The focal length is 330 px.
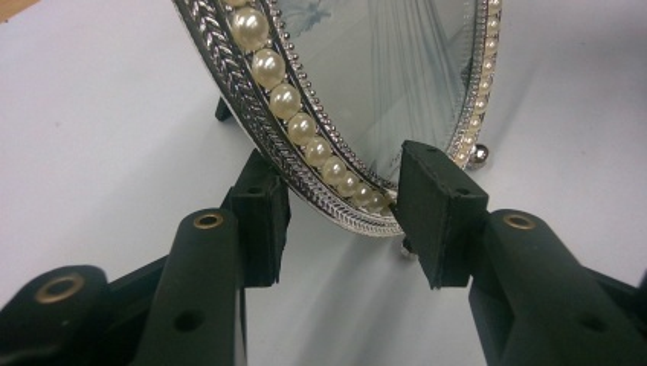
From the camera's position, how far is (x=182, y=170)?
0.17m

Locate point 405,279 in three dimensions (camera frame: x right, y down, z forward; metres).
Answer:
(0.033, 0.039, 0.135)

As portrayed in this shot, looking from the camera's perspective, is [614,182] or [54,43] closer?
[614,182]

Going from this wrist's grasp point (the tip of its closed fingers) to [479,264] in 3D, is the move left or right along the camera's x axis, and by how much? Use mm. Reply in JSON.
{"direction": "right", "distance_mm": 30}

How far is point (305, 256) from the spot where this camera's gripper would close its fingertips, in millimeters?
52

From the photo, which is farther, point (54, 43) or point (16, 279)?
point (54, 43)

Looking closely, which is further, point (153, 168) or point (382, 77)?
point (153, 168)

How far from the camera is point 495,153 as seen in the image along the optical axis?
16.5 centimetres

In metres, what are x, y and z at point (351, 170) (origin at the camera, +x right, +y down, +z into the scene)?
(0.008, -0.004, 0.093)

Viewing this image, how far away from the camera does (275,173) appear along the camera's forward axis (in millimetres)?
88

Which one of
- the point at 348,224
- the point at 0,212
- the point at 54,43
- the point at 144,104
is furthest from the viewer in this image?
the point at 54,43

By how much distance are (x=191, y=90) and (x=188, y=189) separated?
7.1cm

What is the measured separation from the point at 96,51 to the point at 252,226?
226 mm

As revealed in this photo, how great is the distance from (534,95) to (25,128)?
291 mm

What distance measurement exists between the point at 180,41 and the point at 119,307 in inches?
8.34

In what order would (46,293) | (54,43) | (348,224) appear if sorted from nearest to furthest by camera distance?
(46,293) → (348,224) → (54,43)

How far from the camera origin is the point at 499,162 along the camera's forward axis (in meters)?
0.16

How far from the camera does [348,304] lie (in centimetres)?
13.1

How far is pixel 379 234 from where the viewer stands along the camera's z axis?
106 millimetres

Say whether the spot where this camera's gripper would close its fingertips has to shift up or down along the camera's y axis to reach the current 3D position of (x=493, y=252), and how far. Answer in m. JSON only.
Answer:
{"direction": "down", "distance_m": 0.019}

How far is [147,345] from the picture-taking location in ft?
0.15

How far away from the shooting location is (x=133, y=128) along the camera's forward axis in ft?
0.61

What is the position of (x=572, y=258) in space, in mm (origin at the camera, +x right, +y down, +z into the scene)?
(47, 14, 63)

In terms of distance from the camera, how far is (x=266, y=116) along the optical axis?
0.08m

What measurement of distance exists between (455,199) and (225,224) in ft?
0.17

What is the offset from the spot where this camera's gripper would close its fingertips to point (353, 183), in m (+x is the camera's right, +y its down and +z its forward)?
(0.004, 0.005, -0.013)

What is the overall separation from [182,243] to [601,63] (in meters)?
0.24
